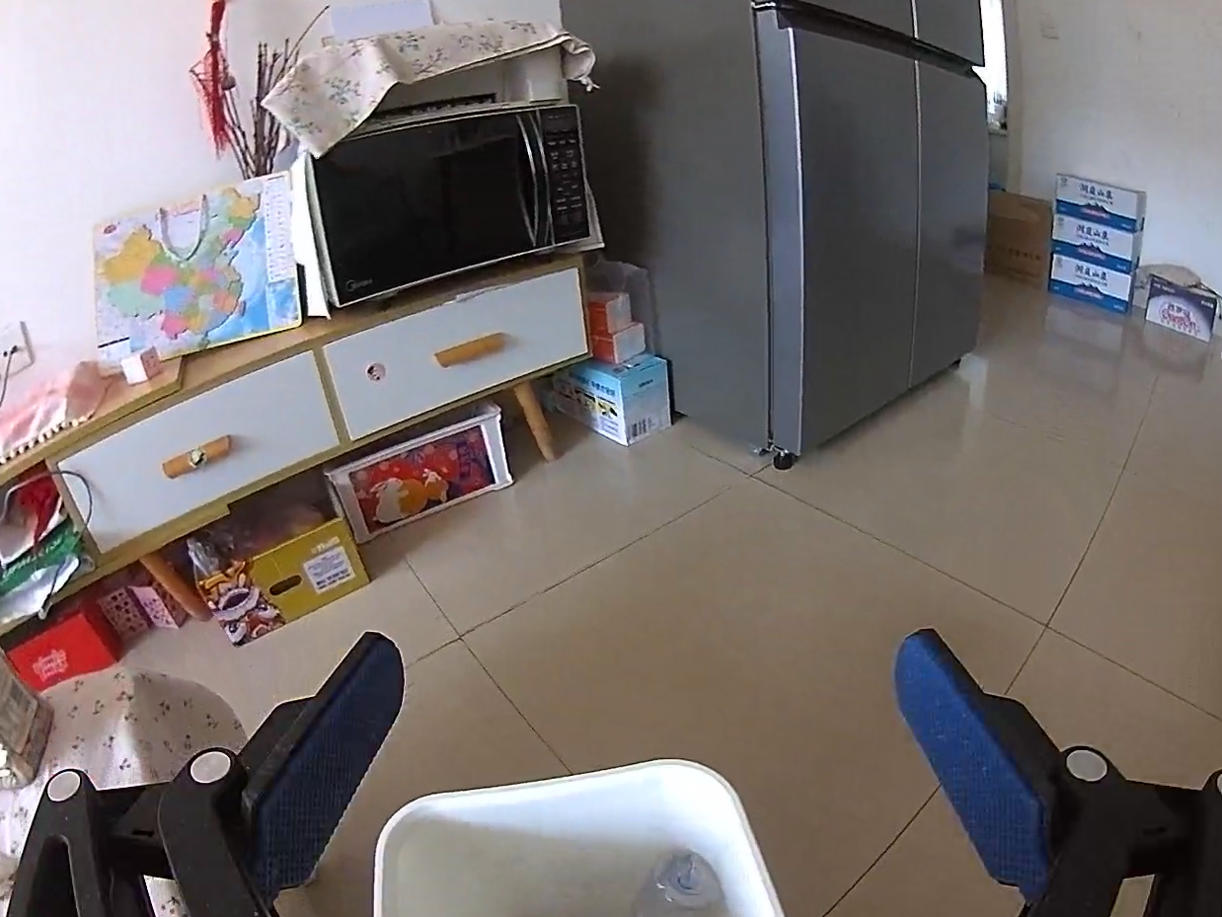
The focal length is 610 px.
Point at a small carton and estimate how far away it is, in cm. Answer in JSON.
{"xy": [622, 403], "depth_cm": 119.6}
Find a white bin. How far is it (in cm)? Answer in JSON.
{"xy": [480, 871], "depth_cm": 34.8}
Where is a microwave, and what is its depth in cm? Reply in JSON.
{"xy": [408, 202], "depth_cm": 77.2}
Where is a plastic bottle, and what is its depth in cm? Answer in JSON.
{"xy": [682, 888], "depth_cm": 35.5}
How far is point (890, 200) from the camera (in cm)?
99.1
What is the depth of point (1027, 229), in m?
2.166
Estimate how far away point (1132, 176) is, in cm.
184.7
